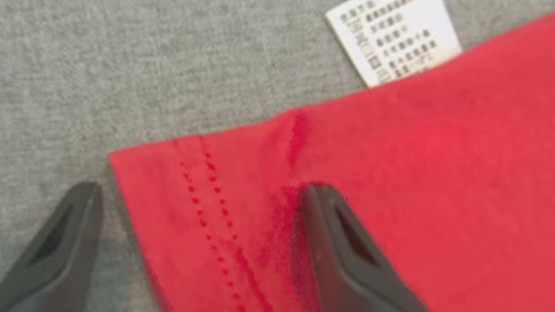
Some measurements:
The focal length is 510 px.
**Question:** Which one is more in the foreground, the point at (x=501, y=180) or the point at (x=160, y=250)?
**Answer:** point at (x=160, y=250)

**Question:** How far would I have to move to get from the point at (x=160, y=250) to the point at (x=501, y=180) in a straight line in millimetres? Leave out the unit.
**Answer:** 76

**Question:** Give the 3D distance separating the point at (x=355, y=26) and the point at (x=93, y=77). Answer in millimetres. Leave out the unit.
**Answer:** 59

